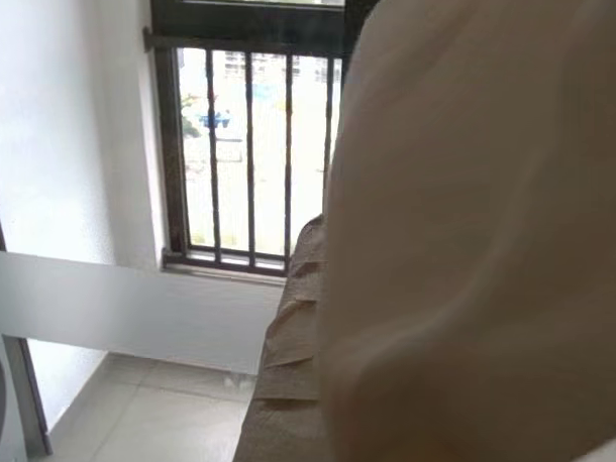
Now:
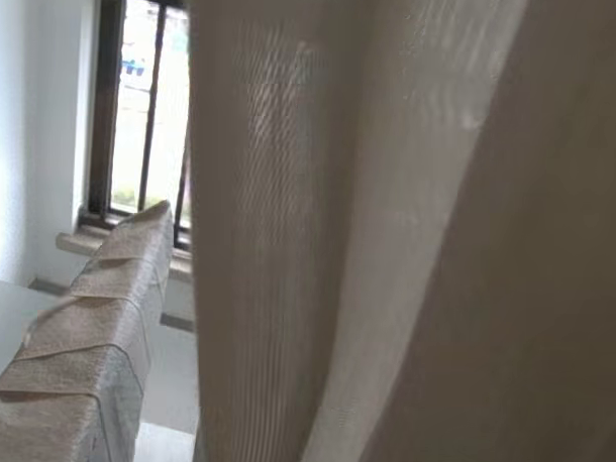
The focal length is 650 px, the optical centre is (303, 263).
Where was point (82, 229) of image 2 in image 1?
[167, 267]
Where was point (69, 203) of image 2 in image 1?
[152, 244]
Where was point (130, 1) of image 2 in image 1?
[181, 52]
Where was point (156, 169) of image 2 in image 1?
[225, 202]
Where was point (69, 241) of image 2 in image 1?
[156, 280]
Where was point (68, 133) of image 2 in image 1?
[141, 181]
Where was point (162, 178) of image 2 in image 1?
[232, 209]
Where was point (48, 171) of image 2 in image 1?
[130, 218]
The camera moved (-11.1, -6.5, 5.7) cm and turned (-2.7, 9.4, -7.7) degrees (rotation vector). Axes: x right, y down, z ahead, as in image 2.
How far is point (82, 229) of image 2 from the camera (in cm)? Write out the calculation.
Same point in image 1: (167, 267)
Lens distortion: small
With the camera's turn undone = (167, 267) rotated by (2.7, -9.4, 7.7) degrees = (54, 209)
Shift in x = 54 - 82 = -28 px
Pixels from centre = 54 - 303 = -249 px
Depth = (focal length * move right - pixels from centre * move ahead) / shift = (650 * (-11.1) - (-249) * 5.7) / (-28) = (-7215 - (-1419.3)) / (-28) = -5795.7 / (-28) = 207.0 cm
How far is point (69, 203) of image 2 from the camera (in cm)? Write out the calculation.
Same point in image 1: (152, 244)
Lens distortion: small
With the camera's turn undone = (152, 244) rotated by (2.7, -9.4, 7.7) degrees = (40, 183)
Shift in x = 40 - 69 = -29 px
Pixels from centre = 40 - 303 = -263 px
Depth = (focal length * move right - pixels from centre * move ahead) / shift = (650 * (-11.1) - (-263) * 5.7) / (-29) = (-7215 - (-1499.1)) / (-29) = -5715.9 / (-29) = 197.1 cm
